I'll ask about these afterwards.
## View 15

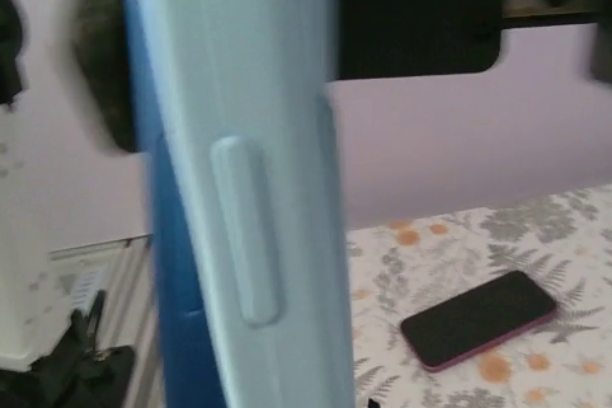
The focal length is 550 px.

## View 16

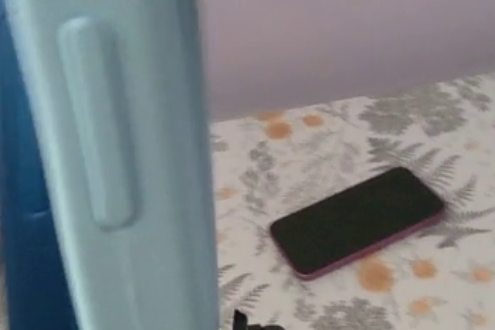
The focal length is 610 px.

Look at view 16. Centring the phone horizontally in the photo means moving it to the left.
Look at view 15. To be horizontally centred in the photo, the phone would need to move left.
